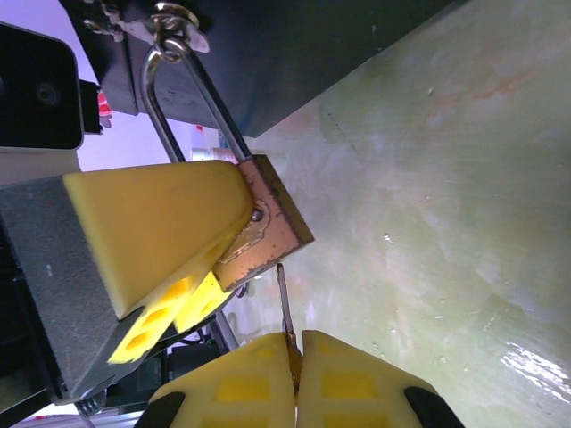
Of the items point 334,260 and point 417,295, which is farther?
point 334,260

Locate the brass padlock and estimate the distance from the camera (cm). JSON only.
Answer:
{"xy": [268, 224], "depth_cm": 8.4}

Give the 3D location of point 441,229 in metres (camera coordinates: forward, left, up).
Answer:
(0.113, -0.050, -0.005)

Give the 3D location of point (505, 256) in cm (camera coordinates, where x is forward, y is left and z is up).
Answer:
(9.2, -5.8, -1.1)

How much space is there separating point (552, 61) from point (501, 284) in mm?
56

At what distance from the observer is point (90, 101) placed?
147 mm

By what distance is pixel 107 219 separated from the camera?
0.07 m

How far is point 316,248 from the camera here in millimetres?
201

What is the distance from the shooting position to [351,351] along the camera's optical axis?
7.8 cm

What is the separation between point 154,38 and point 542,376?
0.454 feet

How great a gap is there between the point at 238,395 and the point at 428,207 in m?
0.08

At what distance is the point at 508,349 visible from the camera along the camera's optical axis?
9.1 cm

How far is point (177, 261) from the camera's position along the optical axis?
0.251 feet

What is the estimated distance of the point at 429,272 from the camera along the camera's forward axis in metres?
0.12

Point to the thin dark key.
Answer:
(285, 305)

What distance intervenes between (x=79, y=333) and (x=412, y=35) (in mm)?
140

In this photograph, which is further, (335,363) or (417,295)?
(417,295)

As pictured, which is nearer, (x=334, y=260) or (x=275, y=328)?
(x=334, y=260)

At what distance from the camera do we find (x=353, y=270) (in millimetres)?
163
